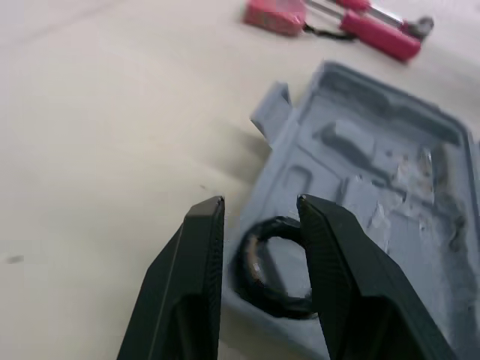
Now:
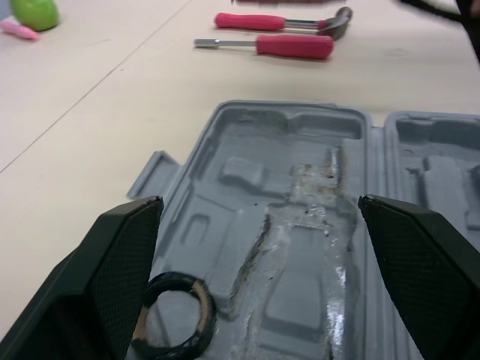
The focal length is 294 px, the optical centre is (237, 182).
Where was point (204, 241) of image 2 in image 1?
hidden
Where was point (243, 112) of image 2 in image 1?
[342, 79]
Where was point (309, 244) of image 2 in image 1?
[408, 231]
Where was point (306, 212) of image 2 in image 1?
[403, 200]
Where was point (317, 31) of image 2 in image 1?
[399, 29]
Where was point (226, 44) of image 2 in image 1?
[308, 2]
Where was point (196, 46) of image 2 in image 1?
out of view
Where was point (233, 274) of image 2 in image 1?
hidden
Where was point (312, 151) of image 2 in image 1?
[405, 144]
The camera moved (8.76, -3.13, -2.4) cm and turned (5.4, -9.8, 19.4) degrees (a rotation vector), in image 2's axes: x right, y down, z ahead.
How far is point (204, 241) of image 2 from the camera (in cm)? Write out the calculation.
Same point in image 1: hidden, so can't triangulate
Depth by eye: about 17.5 cm
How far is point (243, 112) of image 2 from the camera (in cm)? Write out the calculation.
Same point in image 1: (342, 79)
Lens distortion: small
Corrected for the turn = (342, 79) rotated by (-5.4, 9.8, -19.4) degrees = (359, 65)
Shift in x = 359 - 243 = 116 px
Pixels from centre = 359 - 237 = 122 px
Depth = (focal length * move right - pixels from centre * move ahead) / shift = (294 * 8.76 - 122 * (-2.4)) / 116 = (2575.44 - (-292.8)) / 116 = 2868.24 / 116 = 24.7 cm
